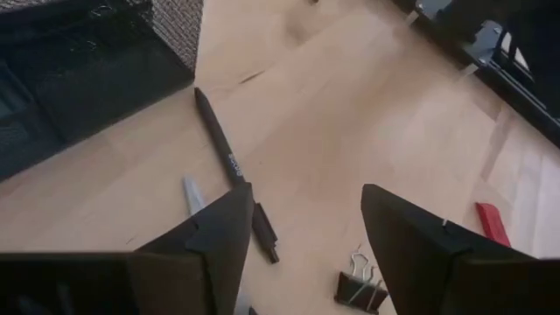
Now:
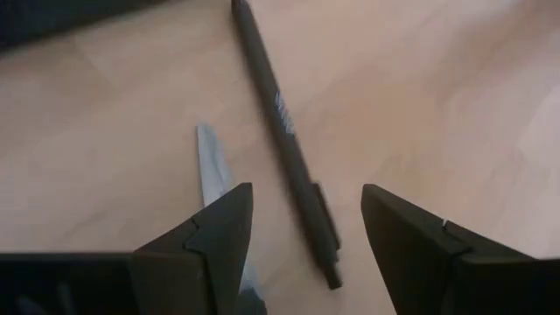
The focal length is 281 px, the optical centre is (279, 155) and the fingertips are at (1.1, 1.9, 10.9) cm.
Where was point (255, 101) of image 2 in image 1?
[215, 158]
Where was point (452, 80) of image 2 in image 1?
[344, 124]
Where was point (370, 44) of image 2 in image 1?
[288, 107]
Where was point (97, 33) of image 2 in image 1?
[117, 127]
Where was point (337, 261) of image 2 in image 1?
[274, 246]
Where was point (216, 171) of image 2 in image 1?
[198, 204]
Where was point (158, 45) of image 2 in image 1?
[154, 129]
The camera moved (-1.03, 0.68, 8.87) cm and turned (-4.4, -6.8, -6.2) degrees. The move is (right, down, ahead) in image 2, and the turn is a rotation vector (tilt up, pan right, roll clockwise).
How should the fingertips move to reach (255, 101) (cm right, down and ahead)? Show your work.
Same point in image 1: (215, 158)
Lens distortion: small
With the camera's turn undone = (215, 158) rotated by (4.4, 6.8, 6.2) degrees = (250, 132)
Shift in y = 132 - 101 = 31 px
Pixels from centre = 132 - 155 = -23 px
Depth = (focal length * move down - pixels from centre * move ahead) / shift = (281 * 0.68 - (-23) * 8.87) / 31 = (191.08 - (-204.01)) / 31 = 395.09 / 31 = 12.7 cm
Right of the camera = (x - centre x) * depth / focal length = (255 - 279) * 12.7 / 281 = -1.1 cm
Down from the camera = (y - centre y) * depth / focal length = (101 - 155) * 12.7 / 281 = -2.4 cm
From the fingertips = (right, down, depth) - fingertips = (-1.1, -2.4, 12.7) - (1.1, 1.9, 10.9) = (-2.2, -4.3, 1.8) cm
Between the fingers? no
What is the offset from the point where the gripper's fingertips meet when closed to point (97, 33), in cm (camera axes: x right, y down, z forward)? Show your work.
Same point in image 1: (117, 127)
Lens distortion: small
With the camera's turn undone = (117, 127) rotated by (4.4, 6.8, 6.2) degrees = (162, 92)
Shift in x = 162 - 97 = 65 px
Pixels from centre = 162 - 279 = -117 px
Depth = (focal length * move right - pixels from centre * move ahead) / shift = (281 * (-1.03) - (-117) * 8.87) / 65 = (-289.43 - (-1037.79)) / 65 = 748.36 / 65 = 11.5 cm
Right of the camera = (x - centre x) * depth / focal length = (97 - 279) * 11.5 / 281 = -7.4 cm
Down from the camera = (y - centre y) * depth / focal length = (33 - 155) * 11.5 / 281 = -5.0 cm
From the fingertips = (right, down, depth) - fingertips = (-7.4, -5.0, 11.5) - (1.1, 1.9, 10.9) = (-8.5, -6.9, 0.6) cm
Between the fingers? no
